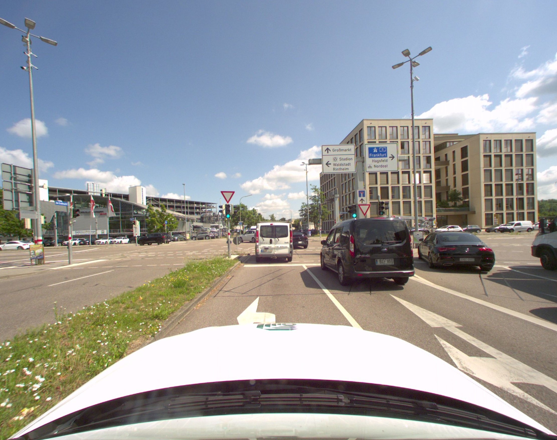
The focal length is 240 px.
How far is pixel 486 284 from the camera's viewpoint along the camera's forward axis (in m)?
6.58

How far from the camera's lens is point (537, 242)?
9.07 m

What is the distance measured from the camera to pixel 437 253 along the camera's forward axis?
8.66m

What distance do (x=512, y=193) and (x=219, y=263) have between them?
78523 mm

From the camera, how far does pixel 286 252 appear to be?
11.4 metres

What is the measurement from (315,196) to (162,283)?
5423 cm

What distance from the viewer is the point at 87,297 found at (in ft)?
18.7

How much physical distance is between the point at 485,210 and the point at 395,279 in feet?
232

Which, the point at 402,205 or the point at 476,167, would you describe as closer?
the point at 402,205

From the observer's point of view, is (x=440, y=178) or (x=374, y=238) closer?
(x=374, y=238)

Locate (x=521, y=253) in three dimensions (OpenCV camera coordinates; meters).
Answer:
(13.30, 1.85, 13.61)

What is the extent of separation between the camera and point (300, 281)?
721 centimetres

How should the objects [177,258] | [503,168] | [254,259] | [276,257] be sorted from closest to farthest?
[276,257], [254,259], [177,258], [503,168]

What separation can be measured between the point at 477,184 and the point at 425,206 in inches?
620

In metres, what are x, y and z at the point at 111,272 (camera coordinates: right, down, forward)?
(-6.84, 2.14, 9.71)

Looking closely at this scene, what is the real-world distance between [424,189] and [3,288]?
67577 mm

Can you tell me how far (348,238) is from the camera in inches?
247

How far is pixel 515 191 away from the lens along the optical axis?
60674 millimetres

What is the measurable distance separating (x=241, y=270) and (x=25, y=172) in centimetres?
1723

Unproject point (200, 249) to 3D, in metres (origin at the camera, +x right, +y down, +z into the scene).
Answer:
(-6.87, 2.63, 21.08)

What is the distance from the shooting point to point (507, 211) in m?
60.3

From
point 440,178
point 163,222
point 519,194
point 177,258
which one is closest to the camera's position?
point 177,258

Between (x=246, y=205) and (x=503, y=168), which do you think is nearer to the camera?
(x=246, y=205)
